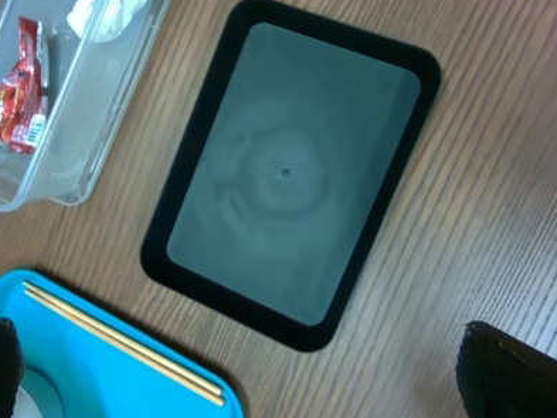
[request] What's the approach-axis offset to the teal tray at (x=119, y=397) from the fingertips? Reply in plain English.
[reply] The along-axis distance from the fingertips to the teal tray works out to 26.1 cm.
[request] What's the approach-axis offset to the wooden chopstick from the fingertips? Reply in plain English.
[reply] The along-axis distance from the fingertips to the wooden chopstick works out to 28.0 cm.
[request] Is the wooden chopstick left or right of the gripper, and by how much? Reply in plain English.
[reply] Seen from the wrist camera, the wooden chopstick is offset from the fingertips by 11.8 cm left.
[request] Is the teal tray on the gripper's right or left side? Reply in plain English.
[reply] Compared with the jaws, the teal tray is off to the left.
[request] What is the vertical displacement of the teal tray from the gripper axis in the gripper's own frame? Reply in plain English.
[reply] The gripper's vertical error to the teal tray, expressed in its own frame, is 33.1 cm down.
